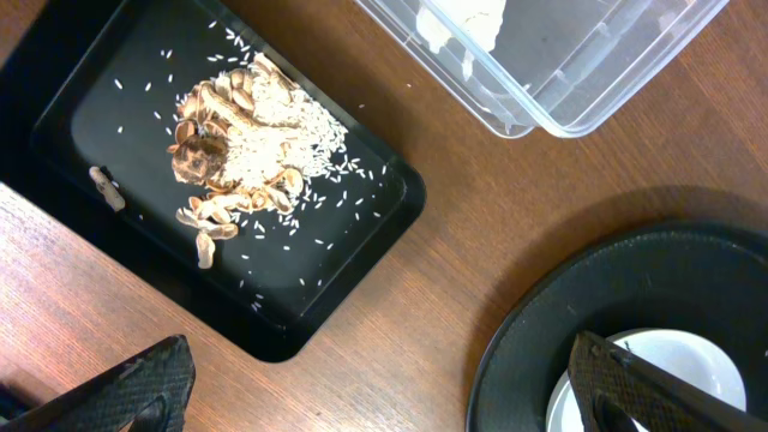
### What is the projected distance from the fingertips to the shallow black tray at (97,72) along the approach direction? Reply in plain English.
Only counting the approach direction, the shallow black tray at (97,72) is forward of the fingertip plane by 0.232 m.

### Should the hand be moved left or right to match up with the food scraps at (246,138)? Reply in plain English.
The food scraps at (246,138) lies to the gripper's left.

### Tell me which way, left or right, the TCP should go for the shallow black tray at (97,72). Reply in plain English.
Aligning the TCP with the shallow black tray at (97,72) requires a shift to the left.

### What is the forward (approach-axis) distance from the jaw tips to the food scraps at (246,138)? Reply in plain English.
In the pointing direction, the distance still to close between the jaws and the food scraps at (246,138) is 0.220 m.

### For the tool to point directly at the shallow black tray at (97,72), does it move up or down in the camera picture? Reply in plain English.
To be aimed dead at the shallow black tray at (97,72), I should move in my camera view up.

